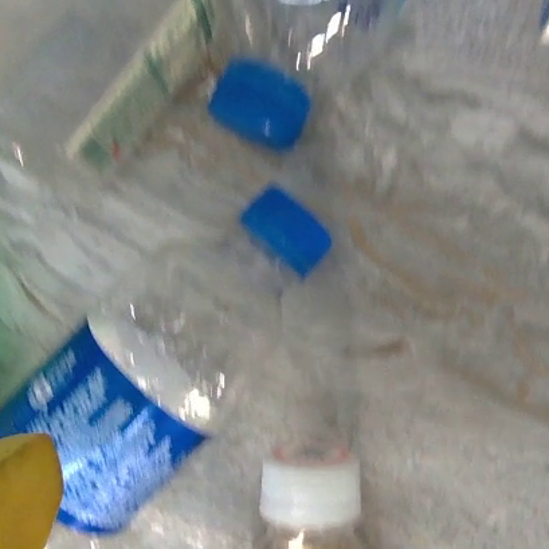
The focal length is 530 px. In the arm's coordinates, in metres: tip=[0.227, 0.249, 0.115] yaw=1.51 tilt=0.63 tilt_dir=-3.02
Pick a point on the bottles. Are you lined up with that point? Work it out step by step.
Bottles: at (102, 427)
Where the gripper would land, going straight down: (352, 405)
Gap right in the picture ≈ -0.066 m
Gap up in the picture ≈ -0.001 m
Picture right, in the arm's axes = (cos(yaw), sin(yaw)) = (cos(1.51), sin(1.51)) = (0.061, 0.998)
Picture up, in the arm's axes = (-sin(yaw), cos(yaw)) = (-0.998, 0.061)
Move = gap right · picture right + gap up · picture up = -0.066 · (0.061, 0.998) + (-0.001) · (-0.998, 0.061) = (-0.003, -0.066) m
Target = tip + move = (0.227, 0.249) + (-0.003, -0.066) = (0.224, 0.183) m
Length of the move = √((-0.003)² + (-0.066)²) = 0.066 m
Lined up (within 0.02 m)? 0.066 ≥ 0.02, so no
